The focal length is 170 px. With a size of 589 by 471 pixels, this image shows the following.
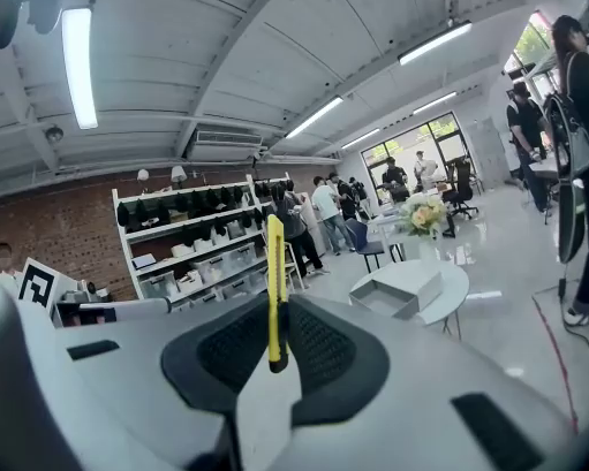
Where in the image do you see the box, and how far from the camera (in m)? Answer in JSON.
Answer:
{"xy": [400, 290], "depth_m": 0.576}

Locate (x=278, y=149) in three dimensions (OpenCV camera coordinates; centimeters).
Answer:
(-40.5, -227.1, 415.6)

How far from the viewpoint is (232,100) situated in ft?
6.19

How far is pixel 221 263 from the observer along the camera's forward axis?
2.17 meters

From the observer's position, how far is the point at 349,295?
0.70 meters

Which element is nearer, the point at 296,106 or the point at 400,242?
the point at 400,242

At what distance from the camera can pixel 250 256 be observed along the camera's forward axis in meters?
2.45

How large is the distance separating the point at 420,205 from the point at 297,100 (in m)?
2.80

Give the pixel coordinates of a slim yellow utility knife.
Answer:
(274,286)

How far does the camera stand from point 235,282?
2307mm

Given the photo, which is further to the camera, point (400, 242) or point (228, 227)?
point (228, 227)

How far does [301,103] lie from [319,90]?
1.302ft

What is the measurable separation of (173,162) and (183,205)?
3.550ft

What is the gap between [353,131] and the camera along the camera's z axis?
392.3 centimetres

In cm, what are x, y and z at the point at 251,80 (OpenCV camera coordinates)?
(-52.1, -197.8, 162.7)

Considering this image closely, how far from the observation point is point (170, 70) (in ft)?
3.29

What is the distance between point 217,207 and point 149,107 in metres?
1.68

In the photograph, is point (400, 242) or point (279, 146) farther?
point (279, 146)

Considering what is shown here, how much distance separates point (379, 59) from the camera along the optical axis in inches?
64.43
